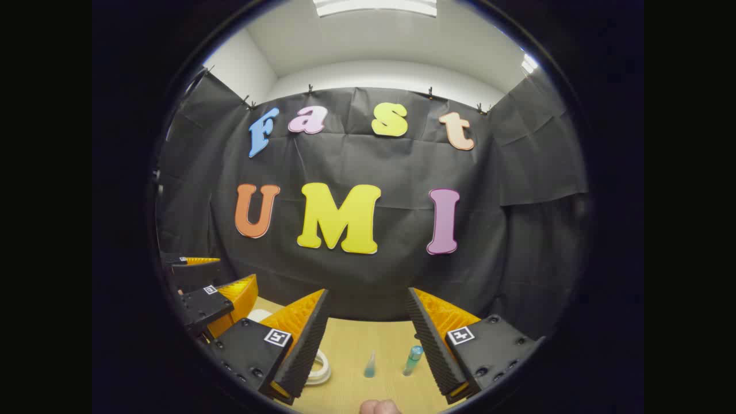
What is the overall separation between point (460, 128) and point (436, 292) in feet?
3.189

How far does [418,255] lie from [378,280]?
0.217m

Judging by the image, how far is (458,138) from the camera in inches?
31.99

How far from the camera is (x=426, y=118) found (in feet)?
2.752

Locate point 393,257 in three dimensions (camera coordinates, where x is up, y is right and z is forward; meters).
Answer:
(-0.160, 0.117, 0.793)

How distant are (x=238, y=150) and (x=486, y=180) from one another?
146.3 cm

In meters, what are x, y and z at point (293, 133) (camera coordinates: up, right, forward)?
(0.561, -0.395, 0.864)

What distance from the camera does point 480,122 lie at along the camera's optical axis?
2.712 ft

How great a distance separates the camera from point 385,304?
2.630ft

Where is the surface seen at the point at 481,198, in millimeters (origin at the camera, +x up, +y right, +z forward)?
(152, 578, 817)

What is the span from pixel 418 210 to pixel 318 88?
1.111m

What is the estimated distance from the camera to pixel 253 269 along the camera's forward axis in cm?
86.2

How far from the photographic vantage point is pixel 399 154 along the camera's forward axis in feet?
2.693

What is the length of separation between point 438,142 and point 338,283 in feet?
2.979

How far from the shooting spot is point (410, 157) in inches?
32.15

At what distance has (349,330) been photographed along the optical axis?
706mm

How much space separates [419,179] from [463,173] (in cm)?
23.0

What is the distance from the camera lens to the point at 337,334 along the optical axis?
0.664m
